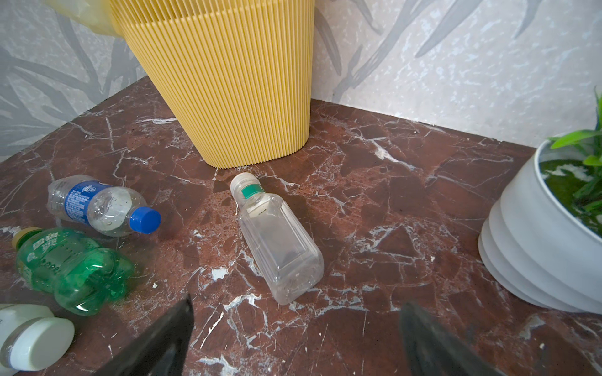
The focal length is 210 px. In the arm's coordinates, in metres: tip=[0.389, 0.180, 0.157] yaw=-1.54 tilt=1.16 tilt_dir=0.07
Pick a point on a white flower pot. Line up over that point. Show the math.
White flower pot: at (540, 251)
Going straight down, the gripper lands at: (305, 347)
Offset right in the image ≈ 0.189 m
Offset up in the image ≈ 0.047 m
Image right, in the arm's axes = (cos(yaw), sin(yaw)) = (cos(-1.54), sin(-1.54)) = (0.031, -1.000)
Image up, in the arm's axes = (-sin(yaw), cos(yaw)) = (1.000, 0.031)
Move = offset right × image right + offset up × image up = 0.189 × (0.031, -1.000) + 0.047 × (1.000, 0.031) = (0.053, -0.188) m
Target = tip + move = (0.389, 0.180) + (0.053, -0.188) = (0.442, -0.008) m
Distance to move = √(0.053² + (-0.188)²) = 0.195 m
Lined up already (within 0.02 m)? 0.195 ≥ 0.02, so no
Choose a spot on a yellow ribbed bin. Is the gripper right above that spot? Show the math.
Yellow ribbed bin: at (222, 54)
Going straight down, the gripper lands at: (305, 347)
Offset right in the image ≈ -0.067 m
Offset up in the image ≈ 0.221 m
Image right, in the arm's axes = (cos(yaw), sin(yaw)) = (cos(-1.54), sin(-1.54)) = (0.031, -1.000)
Image up, in the arm's axes = (-sin(yaw), cos(yaw)) = (1.000, 0.031)
Move = offset right × image right + offset up × image up = -0.067 × (0.031, -1.000) + 0.221 × (1.000, 0.031) = (0.219, 0.074) m
Target = tip + move = (0.389, 0.180) + (0.219, 0.074) = (0.608, 0.254) m
Distance to move = √(0.219² + 0.074²) = 0.231 m
Lined up (within 0.02 m)? 0.231 ≥ 0.02, so no
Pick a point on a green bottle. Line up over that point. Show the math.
Green bottle: at (66, 265)
Going straight down, the gripper lands at: (305, 347)
Offset right in the image ≈ -0.234 m
Offset up in the image ≈ 0.062 m
Image right, in the arm's axes = (cos(yaw), sin(yaw)) = (cos(-1.54), sin(-1.54)) = (0.031, -1.000)
Image up, in the arm's axes = (-sin(yaw), cos(yaw)) = (1.000, 0.031)
Move = offset right × image right + offset up × image up = -0.234 × (0.031, -1.000) + 0.062 × (1.000, 0.031) = (0.055, 0.236) m
Target = tip + move = (0.389, 0.180) + (0.055, 0.236) = (0.444, 0.416) m
Distance to move = √(0.055² + 0.236²) = 0.242 m
Lined up already (within 0.02 m)? 0.242 ≥ 0.02, so no
